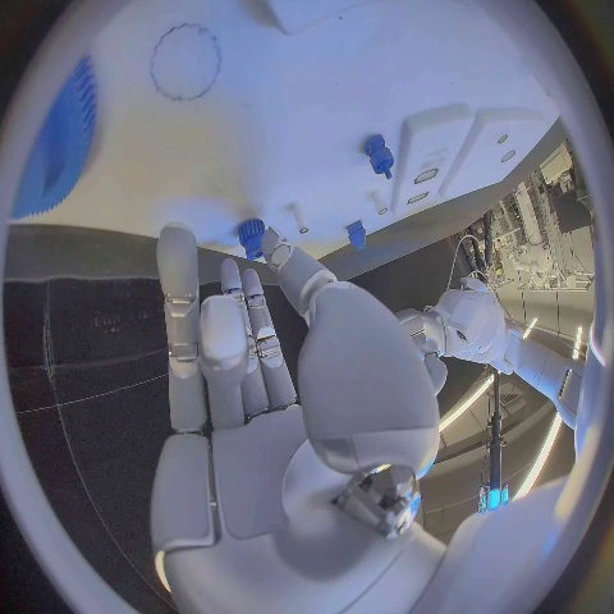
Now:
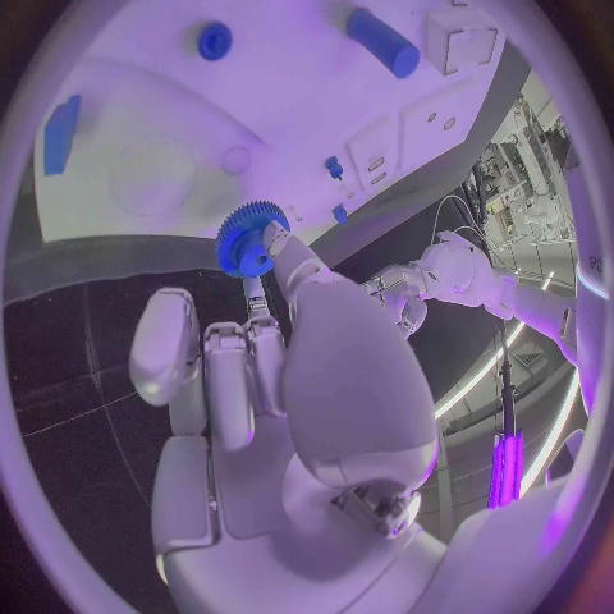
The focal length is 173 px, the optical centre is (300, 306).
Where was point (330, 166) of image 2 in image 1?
[373, 152]
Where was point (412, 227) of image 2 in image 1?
[416, 260]
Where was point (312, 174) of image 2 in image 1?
[343, 158]
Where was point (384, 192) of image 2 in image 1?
[410, 217]
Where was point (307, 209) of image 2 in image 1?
[318, 215]
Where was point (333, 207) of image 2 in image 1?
[349, 223]
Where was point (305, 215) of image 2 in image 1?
[313, 224]
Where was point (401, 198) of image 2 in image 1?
[419, 229]
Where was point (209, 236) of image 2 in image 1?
[157, 229]
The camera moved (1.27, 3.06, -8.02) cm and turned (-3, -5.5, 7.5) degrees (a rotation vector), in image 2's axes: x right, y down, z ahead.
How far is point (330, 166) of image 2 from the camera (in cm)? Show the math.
Same point in image 1: (373, 152)
Lens distortion: too large to triangulate
Estimated depth ≈ 15.7 cm
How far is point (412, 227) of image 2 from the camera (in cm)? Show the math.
Same point in image 1: (416, 260)
Lens distortion: too large to triangulate
Estimated depth ≈ 58.8 cm
